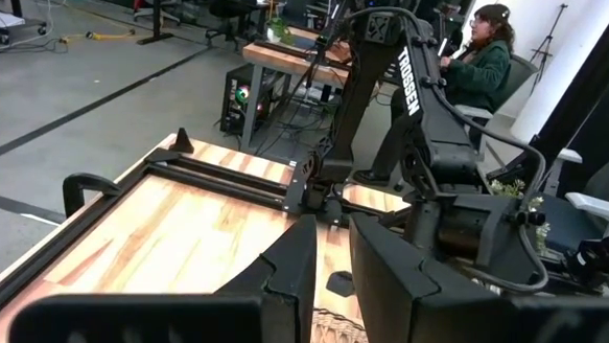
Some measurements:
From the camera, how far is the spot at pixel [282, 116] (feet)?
9.5

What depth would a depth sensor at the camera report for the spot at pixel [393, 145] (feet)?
8.9

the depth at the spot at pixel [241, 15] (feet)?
15.2

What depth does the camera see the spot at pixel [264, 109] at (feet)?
8.4

